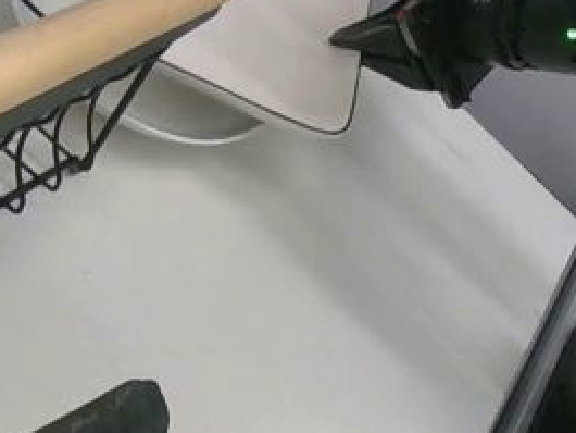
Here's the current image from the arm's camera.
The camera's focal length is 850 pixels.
If I drew a straight line from pixel (320, 164) to pixel (301, 288), how long would it be in cm? Just the number.
11.7

How far does pixel (142, 162) lie from the point of view of this shot in cm? Just the number.
52.3

From where this photo was taken, how far away is pixel (320, 164) in cm? Just the number.
61.4

the depth at pixel (442, 72) in cm? Just the number.
55.8

Given 30 centimetres, is pixel (444, 35) nearer the camera than that?
No

